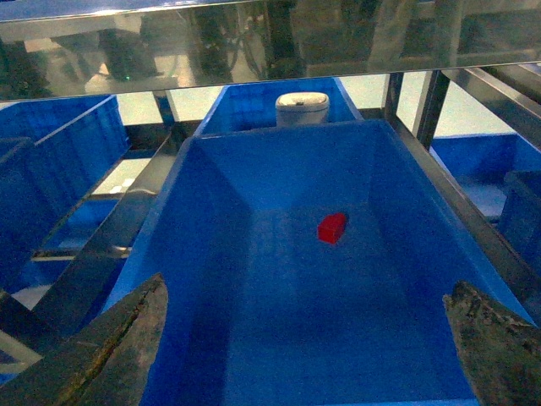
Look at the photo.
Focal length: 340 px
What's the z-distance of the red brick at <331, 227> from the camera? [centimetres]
58.5 cm
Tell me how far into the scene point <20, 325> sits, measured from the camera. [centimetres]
42.1 cm
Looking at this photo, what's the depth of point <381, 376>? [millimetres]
400 mm
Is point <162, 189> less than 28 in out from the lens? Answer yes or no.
Yes
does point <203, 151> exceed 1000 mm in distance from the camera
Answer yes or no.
No
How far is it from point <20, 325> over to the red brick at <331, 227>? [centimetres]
46.1 cm
